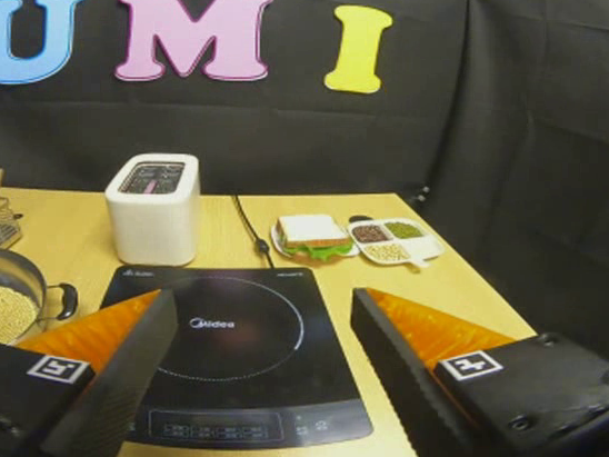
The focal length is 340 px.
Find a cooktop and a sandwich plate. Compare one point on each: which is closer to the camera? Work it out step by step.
Cooktop: at (238, 355), depth: about 28.7 cm
Sandwich plate: at (311, 234), depth: about 52.4 cm
Compare the depths: 28.7 < 52.4
Closer: cooktop
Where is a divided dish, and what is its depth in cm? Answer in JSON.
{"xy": [393, 240], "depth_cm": 56.4}
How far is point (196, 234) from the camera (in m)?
0.513
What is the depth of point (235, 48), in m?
0.690
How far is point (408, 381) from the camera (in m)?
0.074
